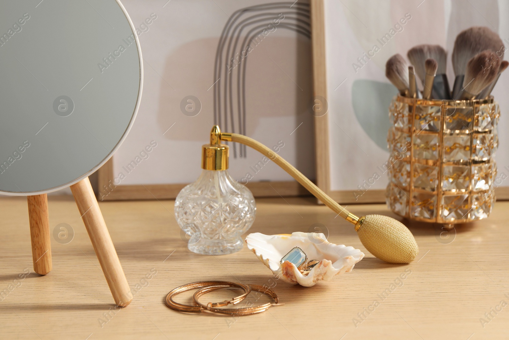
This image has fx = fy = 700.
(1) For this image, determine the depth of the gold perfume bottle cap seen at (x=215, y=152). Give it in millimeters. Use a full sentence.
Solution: The camera is separated from the gold perfume bottle cap seen at (x=215, y=152) by 589 mm.
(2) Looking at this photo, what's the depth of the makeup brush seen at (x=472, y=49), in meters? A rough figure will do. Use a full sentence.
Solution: The makeup brush seen at (x=472, y=49) sits 0.61 m from the camera.
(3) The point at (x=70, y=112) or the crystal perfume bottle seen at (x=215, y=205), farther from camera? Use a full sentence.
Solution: Of the point at (x=70, y=112) and the crystal perfume bottle seen at (x=215, y=205), the one with the larger depth is the crystal perfume bottle seen at (x=215, y=205).
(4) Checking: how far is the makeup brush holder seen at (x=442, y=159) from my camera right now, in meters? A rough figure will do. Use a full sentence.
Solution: The distance from the camera to the makeup brush holder seen at (x=442, y=159) is 0.61 m.
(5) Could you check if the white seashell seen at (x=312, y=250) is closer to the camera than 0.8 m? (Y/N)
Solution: Y
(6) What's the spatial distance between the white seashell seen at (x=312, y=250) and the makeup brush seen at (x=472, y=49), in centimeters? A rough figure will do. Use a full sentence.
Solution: The white seashell seen at (x=312, y=250) and the makeup brush seen at (x=472, y=49) are 23 cm apart.
